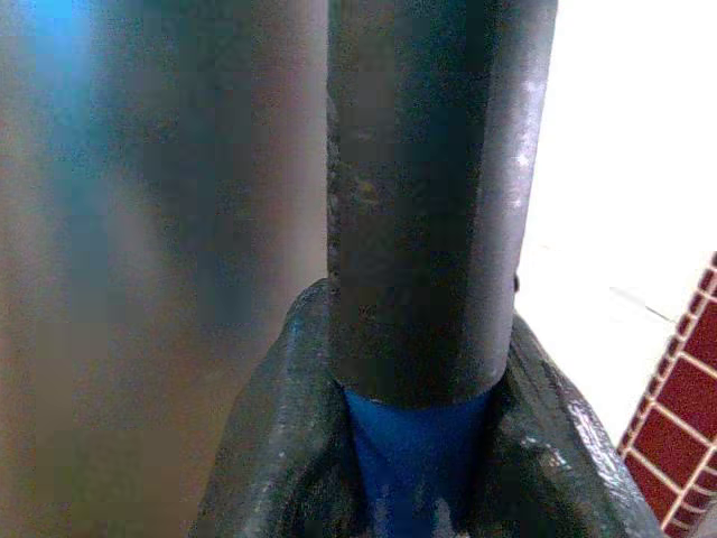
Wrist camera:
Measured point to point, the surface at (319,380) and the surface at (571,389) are 0.035 m apart.
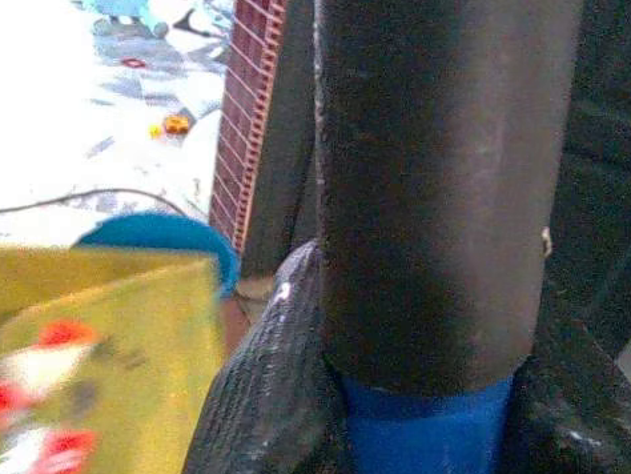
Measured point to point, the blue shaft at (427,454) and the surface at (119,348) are 0.531 m apart.
